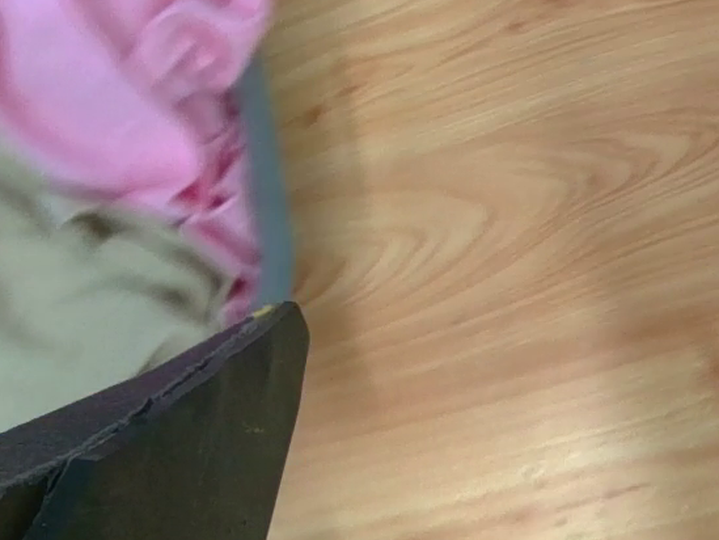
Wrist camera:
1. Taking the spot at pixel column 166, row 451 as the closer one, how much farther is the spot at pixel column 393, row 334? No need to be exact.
27 cm behind.
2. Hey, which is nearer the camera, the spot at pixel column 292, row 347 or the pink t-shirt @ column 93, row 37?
The spot at pixel column 292, row 347 sits closer.
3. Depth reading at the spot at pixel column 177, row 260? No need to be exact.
The camera is 33 cm from the spot at pixel column 177, row 260.
